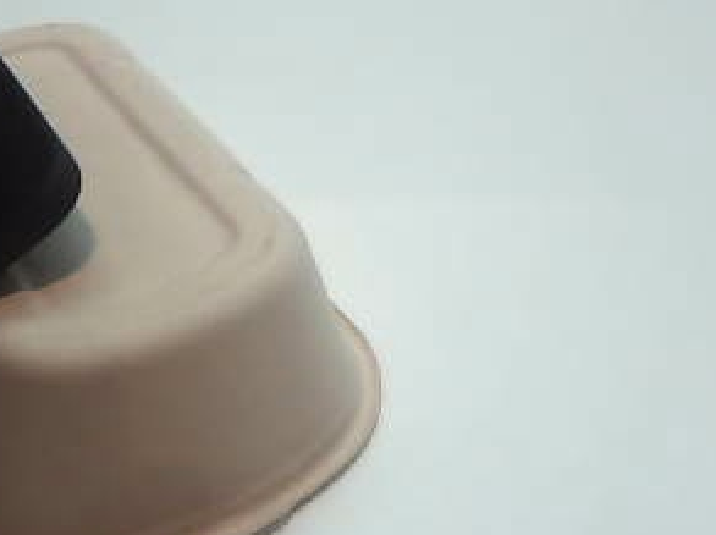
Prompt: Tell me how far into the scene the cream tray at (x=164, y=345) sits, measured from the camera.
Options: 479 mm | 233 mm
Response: 233 mm

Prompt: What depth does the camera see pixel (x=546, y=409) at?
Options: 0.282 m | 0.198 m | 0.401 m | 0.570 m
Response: 0.282 m

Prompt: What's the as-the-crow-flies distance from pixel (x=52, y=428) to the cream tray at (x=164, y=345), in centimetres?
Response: 2.9 cm

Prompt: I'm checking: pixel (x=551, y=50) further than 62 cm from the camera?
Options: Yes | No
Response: No

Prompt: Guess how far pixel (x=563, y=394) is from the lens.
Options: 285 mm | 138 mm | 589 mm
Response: 285 mm

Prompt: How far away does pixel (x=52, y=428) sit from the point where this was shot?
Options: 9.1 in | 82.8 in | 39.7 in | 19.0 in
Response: 9.1 in

